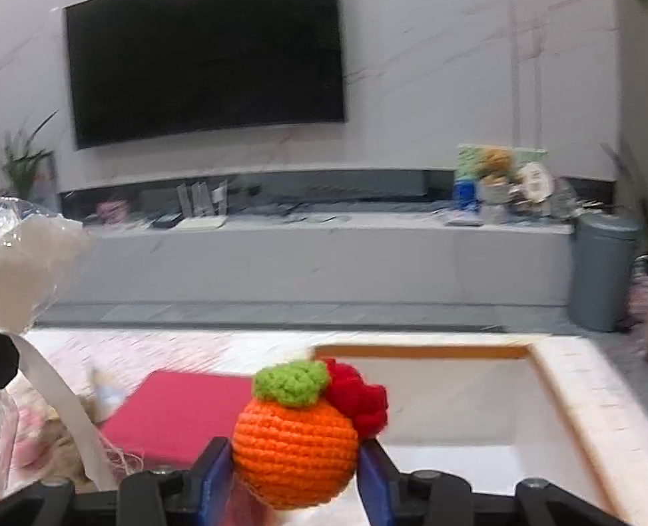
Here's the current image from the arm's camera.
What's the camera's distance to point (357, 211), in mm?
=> 1999
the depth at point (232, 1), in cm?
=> 173.5
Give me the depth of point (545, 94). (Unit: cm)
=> 182.3
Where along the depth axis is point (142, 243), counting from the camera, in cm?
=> 190.3
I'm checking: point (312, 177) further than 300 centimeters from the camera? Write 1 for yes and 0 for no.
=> 0
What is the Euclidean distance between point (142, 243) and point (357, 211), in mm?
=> 866
